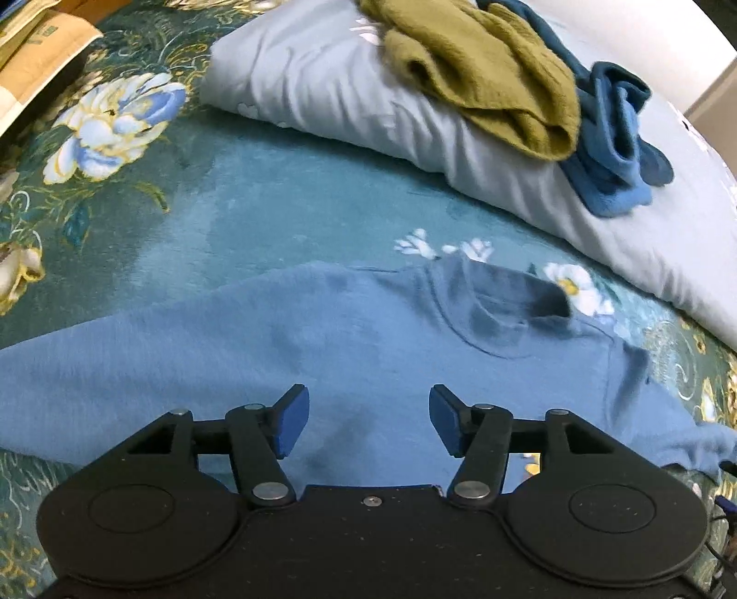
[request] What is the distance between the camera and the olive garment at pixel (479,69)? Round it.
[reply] Its depth is about 23 cm.
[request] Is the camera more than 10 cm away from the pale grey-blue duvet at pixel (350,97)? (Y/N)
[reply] Y
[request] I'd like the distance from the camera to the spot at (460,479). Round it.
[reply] Its depth is about 6 cm.
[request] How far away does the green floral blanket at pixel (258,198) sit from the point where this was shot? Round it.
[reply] About 26 cm.
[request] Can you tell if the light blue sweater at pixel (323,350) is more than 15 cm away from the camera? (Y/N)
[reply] Y
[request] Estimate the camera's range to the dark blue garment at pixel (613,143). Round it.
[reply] That's 22 cm.
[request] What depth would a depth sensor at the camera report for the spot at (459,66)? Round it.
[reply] The camera is 24 cm from the spot at (459,66).
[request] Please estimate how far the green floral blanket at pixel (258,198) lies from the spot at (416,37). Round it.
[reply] ~22 cm
